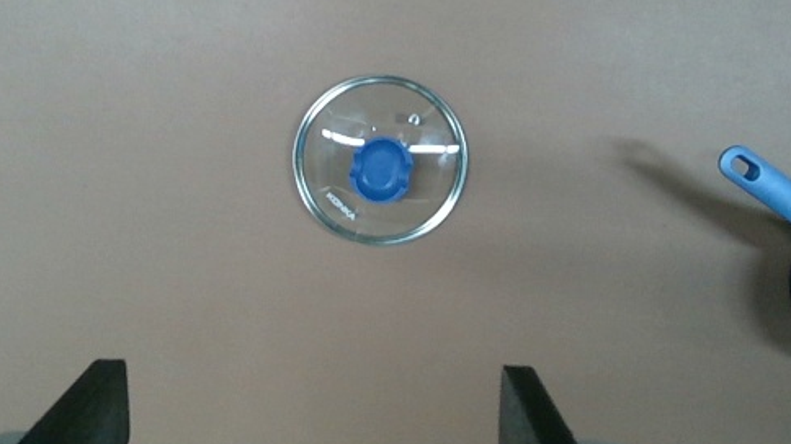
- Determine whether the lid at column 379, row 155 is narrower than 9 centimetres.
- No.
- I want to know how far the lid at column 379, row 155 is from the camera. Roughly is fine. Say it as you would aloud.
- Fifty-eight centimetres.
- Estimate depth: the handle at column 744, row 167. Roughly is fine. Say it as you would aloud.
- Fifty-eight centimetres.
